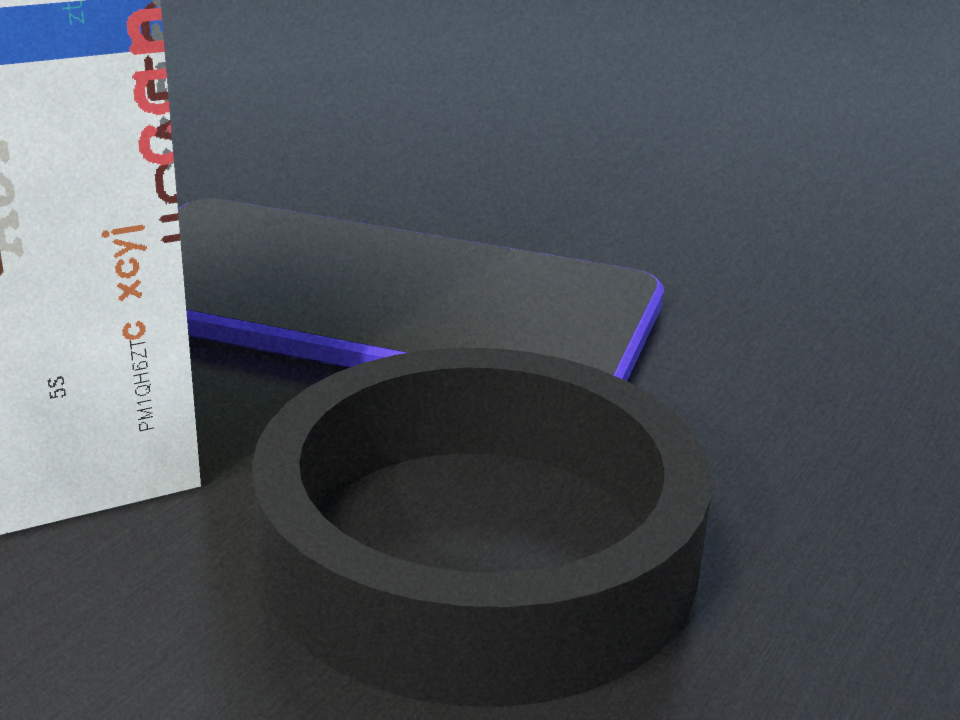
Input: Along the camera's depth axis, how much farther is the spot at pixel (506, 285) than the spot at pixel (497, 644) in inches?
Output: 5.7
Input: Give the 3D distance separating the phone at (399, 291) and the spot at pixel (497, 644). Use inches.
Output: 6.2
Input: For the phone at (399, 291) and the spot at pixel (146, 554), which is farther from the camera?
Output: phone at (399, 291)
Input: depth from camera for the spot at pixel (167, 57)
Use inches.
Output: 23.3
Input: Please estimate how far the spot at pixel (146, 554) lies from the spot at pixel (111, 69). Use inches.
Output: 4.0
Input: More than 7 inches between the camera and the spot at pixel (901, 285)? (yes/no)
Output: yes
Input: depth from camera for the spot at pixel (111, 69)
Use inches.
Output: 9.9
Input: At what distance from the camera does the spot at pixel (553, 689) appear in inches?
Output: 9.8
